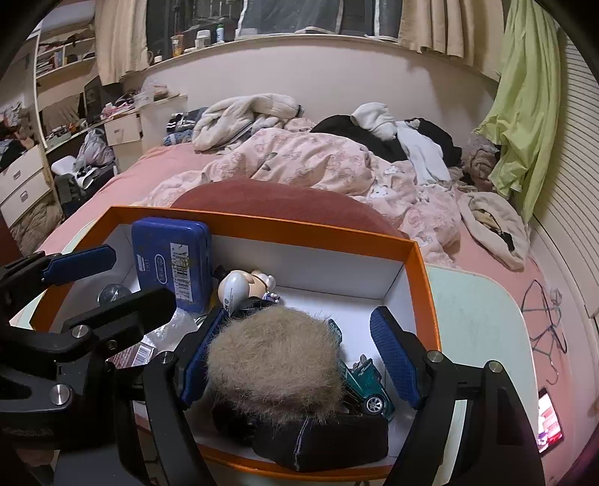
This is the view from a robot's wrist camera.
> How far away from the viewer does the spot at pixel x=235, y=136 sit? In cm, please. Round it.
96 centimetres
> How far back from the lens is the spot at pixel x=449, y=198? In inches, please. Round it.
25 inches
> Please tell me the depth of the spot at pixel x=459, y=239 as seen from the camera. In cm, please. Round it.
47 centimetres
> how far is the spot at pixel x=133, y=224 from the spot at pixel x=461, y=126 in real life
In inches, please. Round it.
52 inches
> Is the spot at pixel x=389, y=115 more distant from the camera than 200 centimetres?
No
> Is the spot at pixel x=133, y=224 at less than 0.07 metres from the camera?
No
